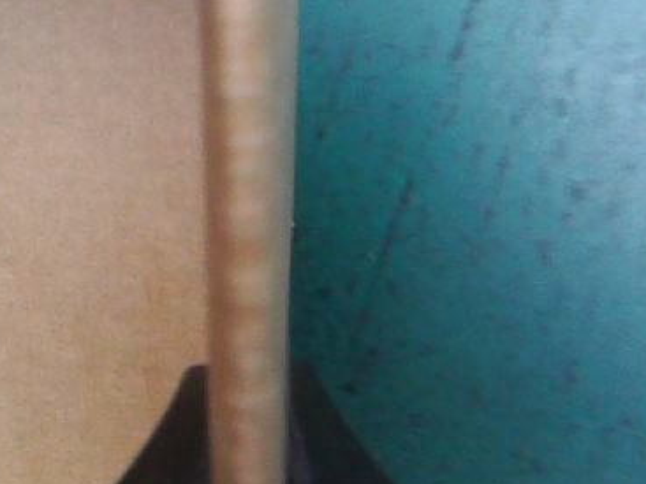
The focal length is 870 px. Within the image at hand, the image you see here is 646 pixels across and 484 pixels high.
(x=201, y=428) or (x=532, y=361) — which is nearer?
(x=201, y=428)

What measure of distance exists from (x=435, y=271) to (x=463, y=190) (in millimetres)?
20

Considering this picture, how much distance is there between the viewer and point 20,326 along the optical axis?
17.8 cm

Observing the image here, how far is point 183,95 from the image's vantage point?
0.545ft

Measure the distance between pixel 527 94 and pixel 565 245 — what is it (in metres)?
0.035

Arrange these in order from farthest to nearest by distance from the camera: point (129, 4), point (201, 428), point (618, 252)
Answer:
1. point (618, 252)
2. point (129, 4)
3. point (201, 428)

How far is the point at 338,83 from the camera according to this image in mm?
217

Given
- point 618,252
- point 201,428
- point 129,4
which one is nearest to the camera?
point 201,428

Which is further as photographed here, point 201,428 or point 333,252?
point 333,252

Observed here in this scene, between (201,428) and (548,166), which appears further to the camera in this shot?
(548,166)

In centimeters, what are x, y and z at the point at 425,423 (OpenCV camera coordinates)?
(2.3, 4.1, 20.6)

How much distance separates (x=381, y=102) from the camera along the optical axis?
21.3 cm

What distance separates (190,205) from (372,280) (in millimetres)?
58

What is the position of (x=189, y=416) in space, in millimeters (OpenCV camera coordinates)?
(-16, 20, 101)

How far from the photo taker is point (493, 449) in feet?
0.659

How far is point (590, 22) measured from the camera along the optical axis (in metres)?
0.199

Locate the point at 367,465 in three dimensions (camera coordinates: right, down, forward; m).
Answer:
(0.004, 0.023, 0.092)

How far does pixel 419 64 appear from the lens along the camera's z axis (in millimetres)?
211

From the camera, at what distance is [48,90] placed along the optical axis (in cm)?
16.7

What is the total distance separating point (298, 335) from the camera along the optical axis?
8.53 inches

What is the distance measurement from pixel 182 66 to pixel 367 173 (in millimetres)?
64

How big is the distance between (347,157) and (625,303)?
70 millimetres

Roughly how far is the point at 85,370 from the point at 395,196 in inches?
3.27
